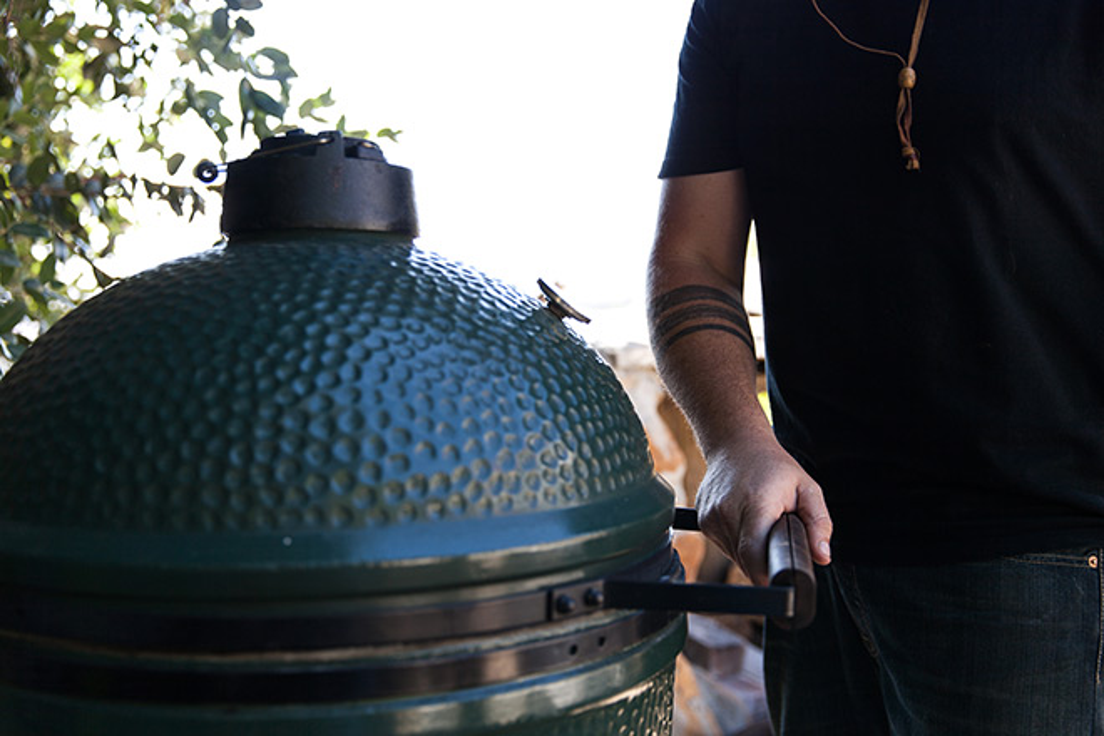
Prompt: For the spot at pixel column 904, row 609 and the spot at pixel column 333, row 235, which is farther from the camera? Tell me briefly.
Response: The spot at pixel column 904, row 609 is deeper.

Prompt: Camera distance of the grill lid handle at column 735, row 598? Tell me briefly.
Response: It's about 4.3 ft away.

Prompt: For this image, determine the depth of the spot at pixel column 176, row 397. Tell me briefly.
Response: About 4.2 ft.

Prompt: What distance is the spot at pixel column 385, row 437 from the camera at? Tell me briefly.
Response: 4.2 ft from the camera.

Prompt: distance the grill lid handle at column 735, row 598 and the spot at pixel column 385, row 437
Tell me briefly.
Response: Approximately 1.1 ft.

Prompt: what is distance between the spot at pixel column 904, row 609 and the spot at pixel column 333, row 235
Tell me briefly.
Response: Just about 2.6 ft.

